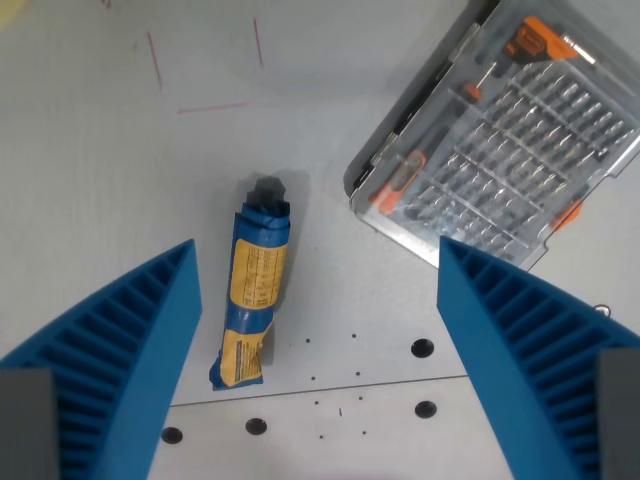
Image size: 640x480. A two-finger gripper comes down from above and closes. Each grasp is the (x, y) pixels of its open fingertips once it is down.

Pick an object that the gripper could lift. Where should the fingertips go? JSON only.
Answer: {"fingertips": [[213, 286], [290, 298]]}

